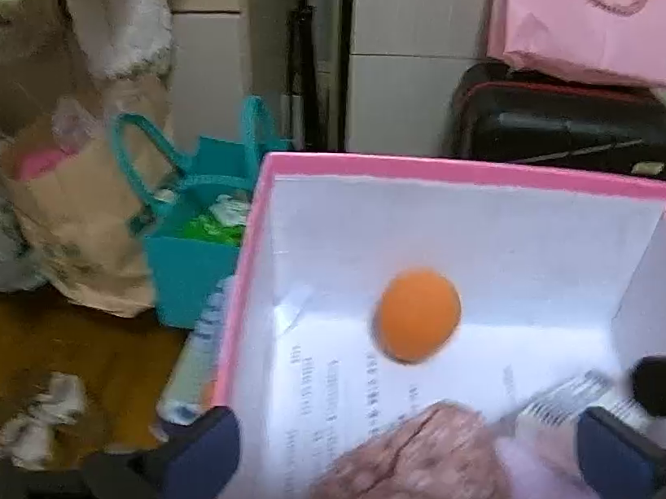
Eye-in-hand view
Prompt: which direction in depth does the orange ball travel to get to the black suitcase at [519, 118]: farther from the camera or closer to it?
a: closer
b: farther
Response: b

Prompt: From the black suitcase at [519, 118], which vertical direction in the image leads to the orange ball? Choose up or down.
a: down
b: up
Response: a

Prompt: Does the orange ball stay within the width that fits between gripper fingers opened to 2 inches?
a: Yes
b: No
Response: a

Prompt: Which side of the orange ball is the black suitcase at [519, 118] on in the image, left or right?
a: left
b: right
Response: b

